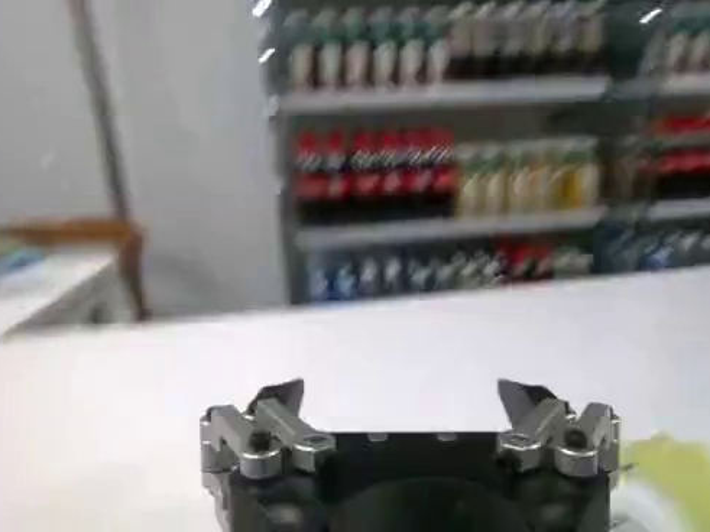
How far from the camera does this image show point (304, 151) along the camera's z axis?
4.278 ft

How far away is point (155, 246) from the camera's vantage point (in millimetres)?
1877

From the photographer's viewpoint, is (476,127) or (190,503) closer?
(190,503)

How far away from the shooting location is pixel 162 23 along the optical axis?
1.66 meters

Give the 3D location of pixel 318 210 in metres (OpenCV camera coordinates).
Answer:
(-0.099, -0.155, 1.340)

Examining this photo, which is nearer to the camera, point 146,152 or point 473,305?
point 473,305

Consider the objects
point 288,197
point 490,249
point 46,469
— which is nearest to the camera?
point 46,469

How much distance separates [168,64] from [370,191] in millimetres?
947

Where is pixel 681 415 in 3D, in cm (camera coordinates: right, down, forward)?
(24.4, 11.2, 34.2)

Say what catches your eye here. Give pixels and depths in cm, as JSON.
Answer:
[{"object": "shirt", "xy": [684, 473], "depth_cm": 28.7}]

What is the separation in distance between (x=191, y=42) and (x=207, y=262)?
2.608ft

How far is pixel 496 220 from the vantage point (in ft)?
4.38

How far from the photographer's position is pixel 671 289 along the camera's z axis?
0.58 metres

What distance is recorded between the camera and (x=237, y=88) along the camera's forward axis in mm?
1731

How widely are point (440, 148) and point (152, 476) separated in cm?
115.8

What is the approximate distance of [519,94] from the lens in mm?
1247

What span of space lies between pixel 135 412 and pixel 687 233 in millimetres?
1754

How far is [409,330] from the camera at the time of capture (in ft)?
1.72
